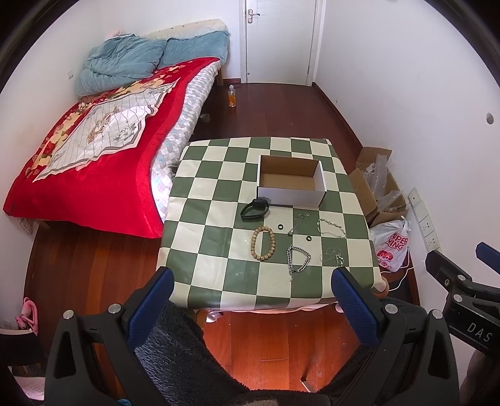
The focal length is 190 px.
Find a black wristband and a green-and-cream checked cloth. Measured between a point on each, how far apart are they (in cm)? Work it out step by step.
Black wristband: at (255, 210), depth ≈ 52.1 cm
Green-and-cream checked cloth: at (212, 256), depth ≈ 45.0 cm
Gap across the image ≈ 15.2 cm
Depth gap = 52.1 - 45.0 = 7.1 cm
Total distance = √(gap across the image² + depth gap²) = √(15.2² + 7.1²) = 16.8 cm
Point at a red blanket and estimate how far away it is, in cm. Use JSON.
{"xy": [94, 162], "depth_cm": 56.7}
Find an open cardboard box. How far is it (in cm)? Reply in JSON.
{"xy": [291, 190], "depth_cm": 47.4}
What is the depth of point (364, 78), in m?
1.024
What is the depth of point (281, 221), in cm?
50.2
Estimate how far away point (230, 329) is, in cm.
71.4
